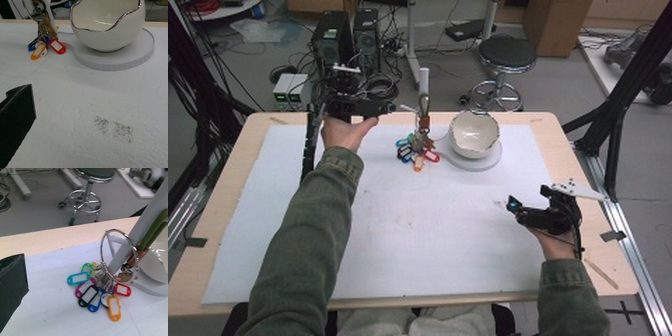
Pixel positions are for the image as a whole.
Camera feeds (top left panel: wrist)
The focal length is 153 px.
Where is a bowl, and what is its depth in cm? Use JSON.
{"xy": [106, 24], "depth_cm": 32.2}
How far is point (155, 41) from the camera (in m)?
0.323
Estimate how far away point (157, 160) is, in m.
0.157
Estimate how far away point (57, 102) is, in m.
0.234
